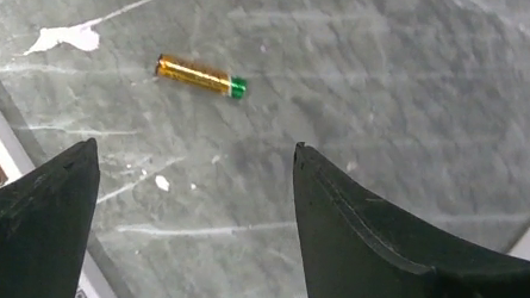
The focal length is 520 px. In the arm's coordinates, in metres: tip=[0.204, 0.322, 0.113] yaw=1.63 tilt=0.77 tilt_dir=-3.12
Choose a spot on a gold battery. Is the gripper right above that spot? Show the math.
Gold battery: pixel (176, 69)
Going straight down, the gripper lands at: (194, 109)
Offset right in the image ≈ -0.009 m
Offset up in the image ≈ 0.021 m
Image right, in the arm's axes = (cos(yaw), sin(yaw)) = (cos(1.63), sin(1.63)) = (-0.059, 0.998)
Image up, in the arm's axes = (-sin(yaw), cos(yaw)) = (-0.998, -0.059)
Move = offset right * image right + offset up * image up = -0.009 * (-0.059, 0.998) + 0.021 * (-0.998, -0.059) = (-0.020, -0.010) m
Target = tip + move = (0.204, 0.322) + (-0.020, -0.010) = (0.184, 0.312) m
Length of the move = sqrt((-0.020)^2 + (-0.010)^2) = 0.022 m
Lined up (within 0.02 m)? 0.022 >= 0.02, so no
